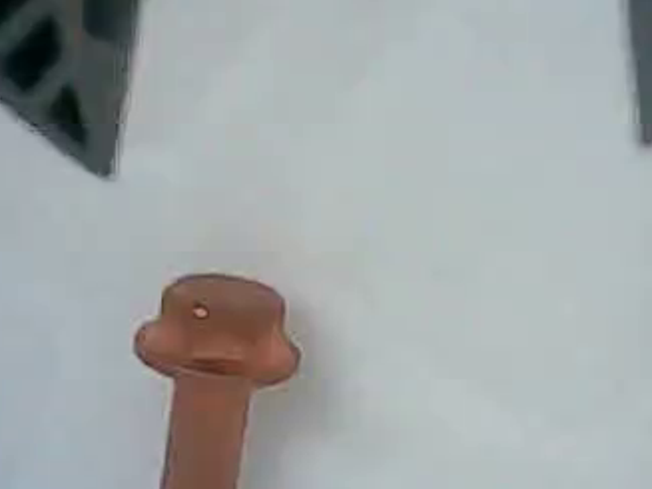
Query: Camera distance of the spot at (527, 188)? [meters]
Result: Approximately 0.232 meters.
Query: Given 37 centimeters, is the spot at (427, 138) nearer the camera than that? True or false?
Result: True.
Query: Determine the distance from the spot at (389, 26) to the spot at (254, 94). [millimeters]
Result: Approximately 40 millimeters.
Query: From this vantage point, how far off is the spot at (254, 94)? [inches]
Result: Approximately 9.5 inches.
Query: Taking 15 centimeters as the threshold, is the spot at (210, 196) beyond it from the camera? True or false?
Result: True.
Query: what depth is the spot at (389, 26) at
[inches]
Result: Approximately 9.5 inches.
